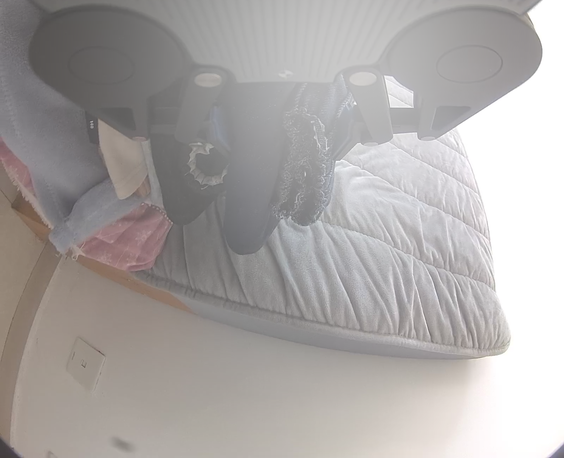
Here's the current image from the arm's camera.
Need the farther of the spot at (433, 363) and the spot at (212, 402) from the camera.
The spot at (433, 363)
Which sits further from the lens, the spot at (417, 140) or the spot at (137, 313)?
The spot at (417, 140)
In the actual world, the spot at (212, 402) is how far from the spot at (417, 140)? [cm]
69.5 cm
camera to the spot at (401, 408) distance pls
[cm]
32.6 cm
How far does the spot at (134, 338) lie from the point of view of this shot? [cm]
36.3 cm
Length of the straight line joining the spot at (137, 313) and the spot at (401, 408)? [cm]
48.9 cm
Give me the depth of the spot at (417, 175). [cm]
48.4 cm
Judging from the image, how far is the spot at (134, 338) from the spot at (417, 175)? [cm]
61.8 cm
